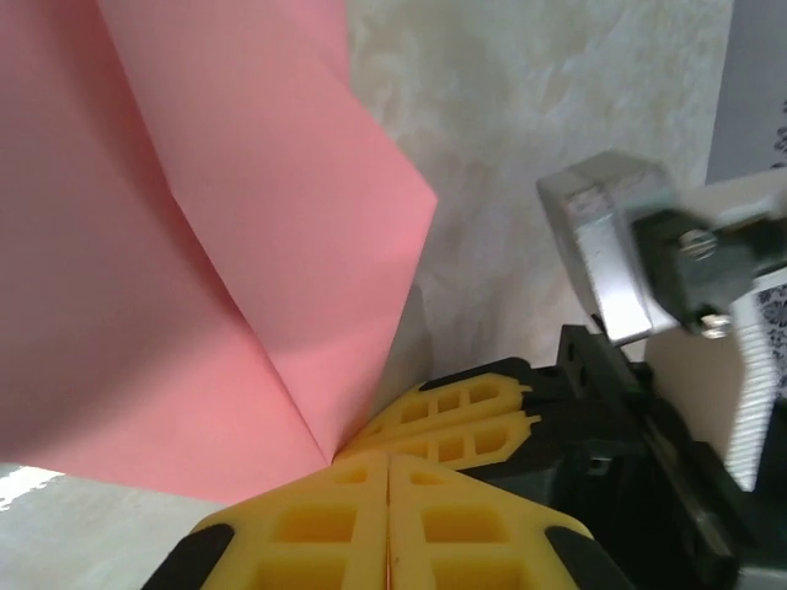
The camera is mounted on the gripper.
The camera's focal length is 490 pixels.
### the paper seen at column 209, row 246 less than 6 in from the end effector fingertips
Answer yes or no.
yes

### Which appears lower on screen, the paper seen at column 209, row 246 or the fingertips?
the fingertips

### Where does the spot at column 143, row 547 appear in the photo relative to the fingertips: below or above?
below

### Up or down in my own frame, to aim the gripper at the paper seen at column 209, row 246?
up

